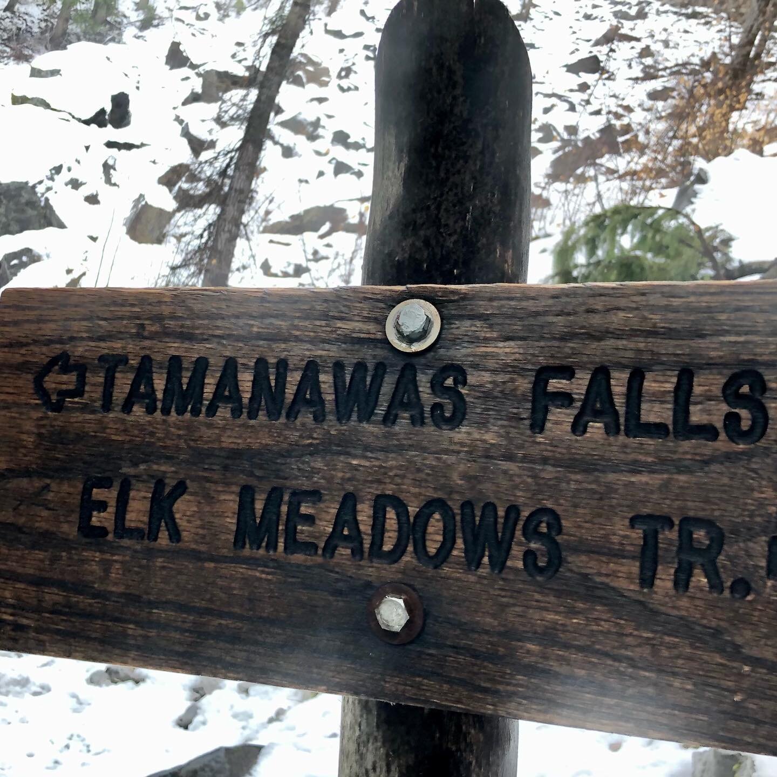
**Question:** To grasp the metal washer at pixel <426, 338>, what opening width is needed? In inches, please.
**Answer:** Approximately 1.0 in

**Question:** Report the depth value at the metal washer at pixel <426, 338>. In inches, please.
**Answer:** Approximately 15.3 in

